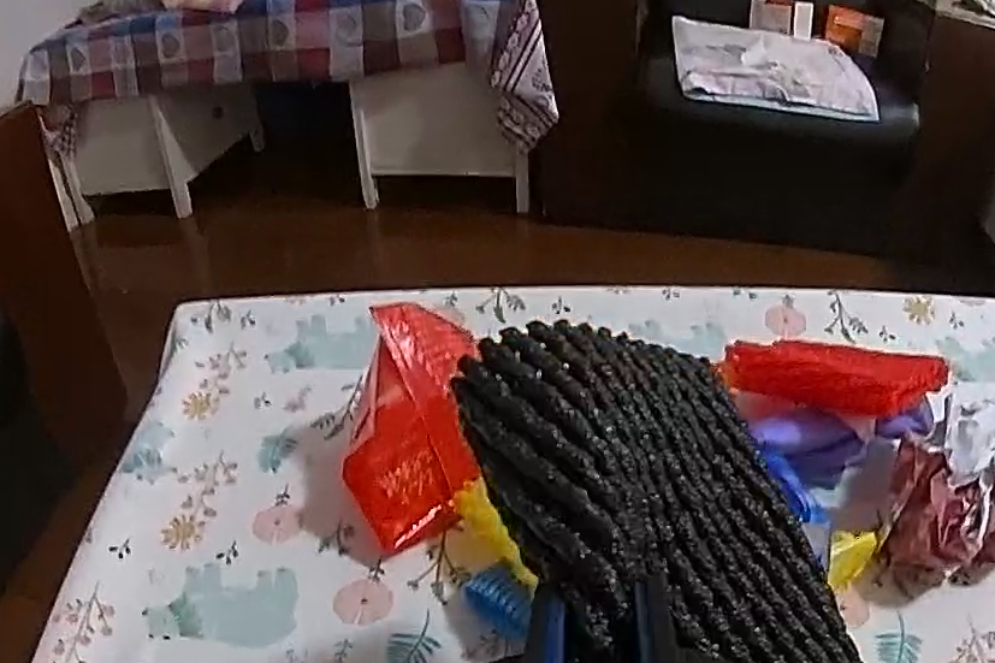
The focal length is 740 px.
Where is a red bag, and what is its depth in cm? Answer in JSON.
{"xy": [403, 465], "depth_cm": 27.7}
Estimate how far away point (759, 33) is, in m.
1.369
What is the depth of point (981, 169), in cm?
125.7
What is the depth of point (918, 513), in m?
0.265
